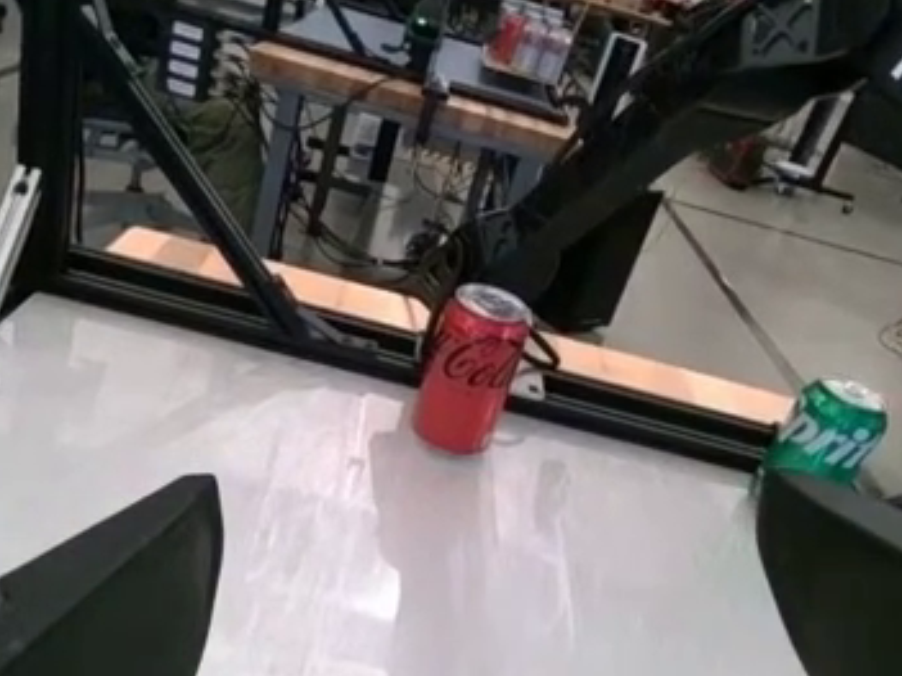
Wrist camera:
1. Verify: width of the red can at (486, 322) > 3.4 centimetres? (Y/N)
Y
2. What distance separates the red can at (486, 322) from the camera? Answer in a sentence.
Looking through the camera, the red can at (486, 322) is about 60.4 centimetres away.
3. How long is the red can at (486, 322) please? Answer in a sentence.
The length of the red can at (486, 322) is about 13.0 centimetres.
